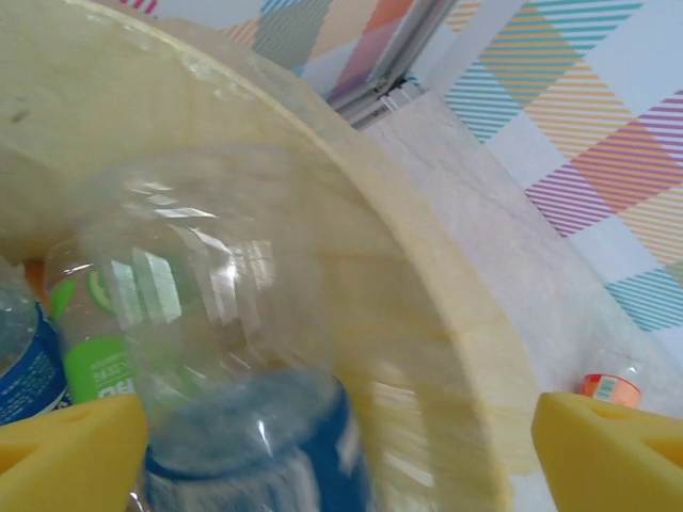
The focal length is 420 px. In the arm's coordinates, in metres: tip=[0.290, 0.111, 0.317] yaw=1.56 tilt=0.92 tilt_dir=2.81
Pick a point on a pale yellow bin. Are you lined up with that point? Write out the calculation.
Pale yellow bin: pixel (105, 90)
Where the gripper would land if it went straight down: (200, 431)
Gap right in the image ≈ -0.069 m
Gap up in the image ≈ 0.103 m
Image right, in the arm's axes = (cos(yaw), sin(yaw)) = (cos(1.56), sin(1.56)) = (0.011, 1.000)
Image up, in the arm's axes = (-sin(yaw), cos(yaw)) = (-1.000, 0.011)
Move = gap right * image right + gap up * image up = -0.069 * (0.011, 1.000) + 0.103 * (-1.000, 0.011) = (-0.104, -0.068) m
Goal = tip + move = (0.290, 0.111) + (-0.104, -0.068) = (0.186, 0.043) m
Length of the move = sqrt((-0.104)^2 + (-0.068)^2) = 0.124 m
Lined up (within 0.02 m)? 0.124 >= 0.02, so no
